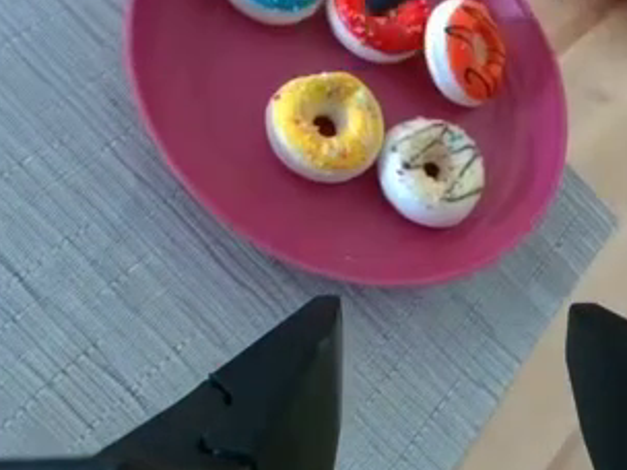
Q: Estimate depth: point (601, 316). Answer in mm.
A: 95 mm
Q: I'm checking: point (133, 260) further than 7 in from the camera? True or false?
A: true
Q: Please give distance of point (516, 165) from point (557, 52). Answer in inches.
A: 4.1 in
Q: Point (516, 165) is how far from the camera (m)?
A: 0.307 m
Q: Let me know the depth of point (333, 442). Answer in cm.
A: 9.6 cm
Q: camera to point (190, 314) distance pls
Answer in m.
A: 0.256 m
